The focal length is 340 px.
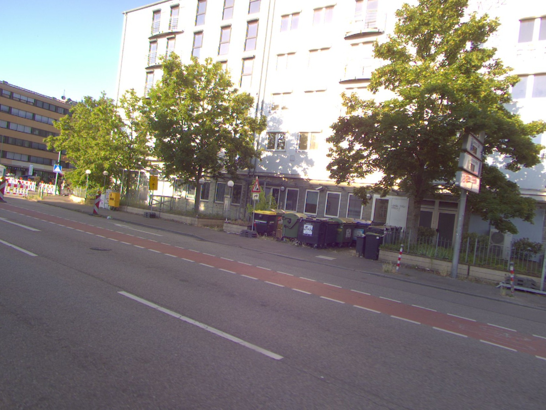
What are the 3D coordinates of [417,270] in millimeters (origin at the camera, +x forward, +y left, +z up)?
(12494, -5448, -2363)

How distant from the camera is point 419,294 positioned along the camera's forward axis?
8403 millimetres

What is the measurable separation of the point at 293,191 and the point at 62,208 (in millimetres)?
15675

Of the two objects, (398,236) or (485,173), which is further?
(398,236)

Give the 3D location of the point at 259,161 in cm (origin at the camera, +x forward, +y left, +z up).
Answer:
(2511, 95, 308)

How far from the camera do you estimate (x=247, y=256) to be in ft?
38.4

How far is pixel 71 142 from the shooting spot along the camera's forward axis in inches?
1210

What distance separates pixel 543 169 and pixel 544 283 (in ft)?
28.4

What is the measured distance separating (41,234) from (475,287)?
1318 centimetres

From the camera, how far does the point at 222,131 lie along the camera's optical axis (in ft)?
63.5

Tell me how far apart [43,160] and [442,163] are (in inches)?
3296

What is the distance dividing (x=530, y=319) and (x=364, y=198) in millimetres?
10327

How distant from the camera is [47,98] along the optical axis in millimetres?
73903

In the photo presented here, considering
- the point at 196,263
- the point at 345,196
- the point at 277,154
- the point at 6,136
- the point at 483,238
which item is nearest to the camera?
the point at 196,263

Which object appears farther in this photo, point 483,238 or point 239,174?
point 239,174

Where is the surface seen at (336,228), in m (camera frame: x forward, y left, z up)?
(16.78, -3.22, -1.12)

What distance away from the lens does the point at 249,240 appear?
54.3 ft

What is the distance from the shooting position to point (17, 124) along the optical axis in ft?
229

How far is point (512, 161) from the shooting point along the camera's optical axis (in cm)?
1382

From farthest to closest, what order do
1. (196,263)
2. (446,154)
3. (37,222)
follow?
(37,222) > (446,154) > (196,263)

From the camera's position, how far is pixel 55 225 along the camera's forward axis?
42.0ft

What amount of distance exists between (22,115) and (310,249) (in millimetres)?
78120

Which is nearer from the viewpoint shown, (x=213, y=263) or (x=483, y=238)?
(x=213, y=263)
